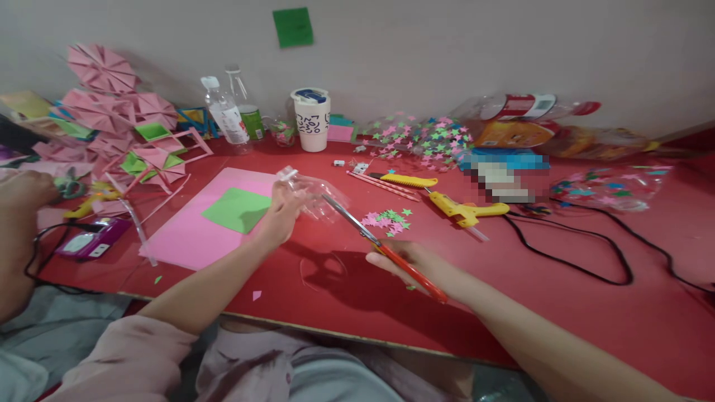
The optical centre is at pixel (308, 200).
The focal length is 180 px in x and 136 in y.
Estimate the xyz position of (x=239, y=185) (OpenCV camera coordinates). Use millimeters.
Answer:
(-170, -48, 433)

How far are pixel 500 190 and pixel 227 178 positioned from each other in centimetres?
63.5

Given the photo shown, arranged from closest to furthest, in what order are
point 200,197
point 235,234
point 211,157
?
point 235,234
point 200,197
point 211,157

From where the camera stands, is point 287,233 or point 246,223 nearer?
point 287,233

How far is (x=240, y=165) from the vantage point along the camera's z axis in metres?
0.486

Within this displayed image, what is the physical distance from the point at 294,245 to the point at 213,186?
283 mm

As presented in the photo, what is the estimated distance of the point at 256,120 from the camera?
466mm

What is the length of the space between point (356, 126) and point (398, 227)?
0.395m

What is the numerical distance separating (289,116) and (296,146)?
0.358ft

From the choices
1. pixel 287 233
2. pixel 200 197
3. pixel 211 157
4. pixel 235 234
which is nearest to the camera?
pixel 287 233

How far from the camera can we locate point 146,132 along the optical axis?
15.79 inches

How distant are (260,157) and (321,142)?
0.183 metres

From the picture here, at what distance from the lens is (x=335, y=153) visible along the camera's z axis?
505 millimetres

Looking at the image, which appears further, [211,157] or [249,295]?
[211,157]

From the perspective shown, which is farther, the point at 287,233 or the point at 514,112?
the point at 514,112

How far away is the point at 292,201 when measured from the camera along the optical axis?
237mm

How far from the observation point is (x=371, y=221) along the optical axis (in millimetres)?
347

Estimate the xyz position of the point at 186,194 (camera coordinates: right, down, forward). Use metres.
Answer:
(-0.294, -0.017, 0.424)

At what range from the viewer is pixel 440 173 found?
43.2 centimetres

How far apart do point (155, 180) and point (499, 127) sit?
0.816 metres

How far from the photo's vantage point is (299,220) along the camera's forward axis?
0.366 metres

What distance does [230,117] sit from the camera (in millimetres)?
405

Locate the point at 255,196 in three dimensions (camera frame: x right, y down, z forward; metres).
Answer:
(-0.125, -0.009, 0.409)
